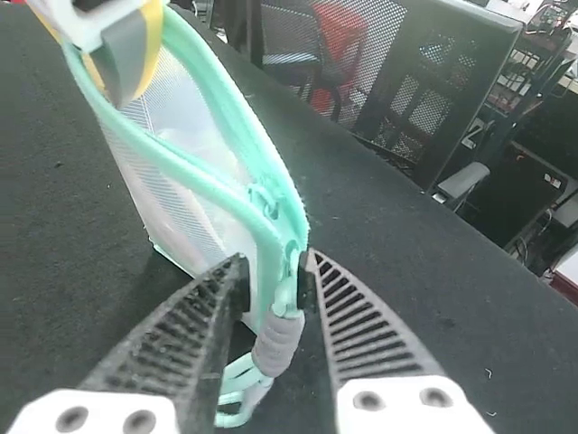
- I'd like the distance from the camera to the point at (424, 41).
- Roughly 51.0cm.
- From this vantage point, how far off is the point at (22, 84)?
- 43.6cm, roughly.
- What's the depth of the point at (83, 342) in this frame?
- Roughly 26.0cm from the viewpoint.
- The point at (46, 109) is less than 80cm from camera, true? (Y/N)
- Y.
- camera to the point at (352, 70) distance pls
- About 61.3cm.
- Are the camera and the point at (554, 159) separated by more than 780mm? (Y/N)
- Y.
